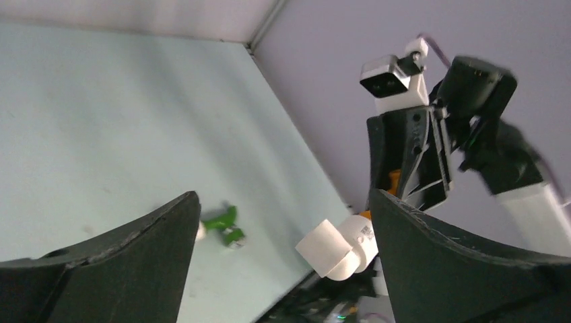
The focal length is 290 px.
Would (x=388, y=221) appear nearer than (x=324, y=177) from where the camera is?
Yes

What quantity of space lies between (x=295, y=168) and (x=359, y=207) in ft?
0.86

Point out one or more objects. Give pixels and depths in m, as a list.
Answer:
- elbow [340,248]: 0.207 m
- green faucet [225,225]: 0.556 m

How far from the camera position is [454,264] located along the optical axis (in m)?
0.07

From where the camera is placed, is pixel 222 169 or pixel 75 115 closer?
pixel 75 115

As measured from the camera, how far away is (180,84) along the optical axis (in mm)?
706

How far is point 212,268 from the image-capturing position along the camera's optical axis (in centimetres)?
52.5

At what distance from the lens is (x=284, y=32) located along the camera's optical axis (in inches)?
36.64

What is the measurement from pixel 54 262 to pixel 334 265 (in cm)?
17.2

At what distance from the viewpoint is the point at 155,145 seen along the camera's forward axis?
22.89 inches

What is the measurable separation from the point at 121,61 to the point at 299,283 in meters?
0.63

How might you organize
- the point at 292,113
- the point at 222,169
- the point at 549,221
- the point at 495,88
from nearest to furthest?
the point at 495,88 → the point at 549,221 → the point at 222,169 → the point at 292,113

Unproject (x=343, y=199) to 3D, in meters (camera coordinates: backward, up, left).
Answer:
(-0.857, -0.110, -0.164)

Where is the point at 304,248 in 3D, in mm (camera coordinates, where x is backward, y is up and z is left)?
(-216, -64, -12)

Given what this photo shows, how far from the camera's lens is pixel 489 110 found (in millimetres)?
326

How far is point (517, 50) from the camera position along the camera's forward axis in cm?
59.3

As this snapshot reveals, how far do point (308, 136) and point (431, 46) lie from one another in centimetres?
41.0

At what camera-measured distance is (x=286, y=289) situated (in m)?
0.59
